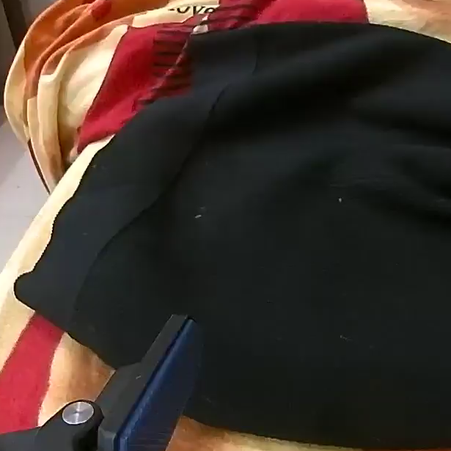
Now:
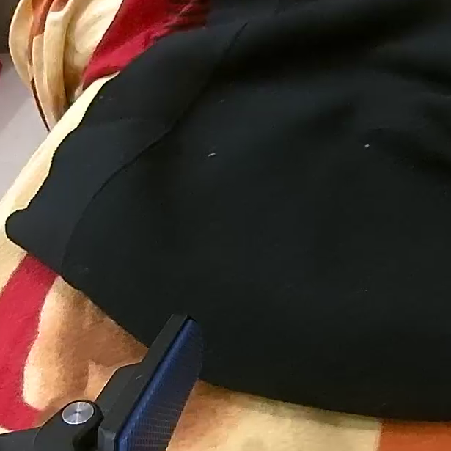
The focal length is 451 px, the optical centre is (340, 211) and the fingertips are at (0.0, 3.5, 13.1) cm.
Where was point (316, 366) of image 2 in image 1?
[299, 406]
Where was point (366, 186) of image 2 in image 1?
[347, 237]
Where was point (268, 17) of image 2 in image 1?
[247, 78]
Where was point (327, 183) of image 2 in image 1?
[310, 237]
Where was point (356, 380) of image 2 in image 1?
[336, 417]
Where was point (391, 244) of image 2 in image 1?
[370, 291]
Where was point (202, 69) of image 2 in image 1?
[189, 132]
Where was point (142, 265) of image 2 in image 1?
[140, 322]
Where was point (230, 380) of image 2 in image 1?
[225, 421]
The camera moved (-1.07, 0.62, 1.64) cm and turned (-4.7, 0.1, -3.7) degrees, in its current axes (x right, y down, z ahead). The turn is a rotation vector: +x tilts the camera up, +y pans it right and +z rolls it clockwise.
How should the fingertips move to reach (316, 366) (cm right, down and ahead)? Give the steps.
Same point in image 1: (299, 406)
Lens distortion: too large to triangulate
Estimated depth ≈ 14.4 cm
Right of the camera ≈ -0.8 cm
Down from the camera ≈ 5.2 cm
Offset = (right, down, depth) − fingertips = (-0.8, 5.2, 14.4) − (0.0, 3.5, 13.1) = (-0.8, 1.7, 1.3) cm
Is that point where the fingertips would close? no
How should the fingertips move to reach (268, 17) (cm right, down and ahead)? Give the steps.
Same point in image 1: (247, 78)
Lens distortion: too large to triangulate
Estimated depth ≈ 25.2 cm
Right of the camera ≈ -4.4 cm
Down from the camera ≈ -11.7 cm
Offset = (right, down, depth) − fingertips = (-4.4, -11.7, 25.2) − (0.0, 3.5, 13.1) = (-4.4, -15.2, 12.1) cm
Is that point where the fingertips would close? no
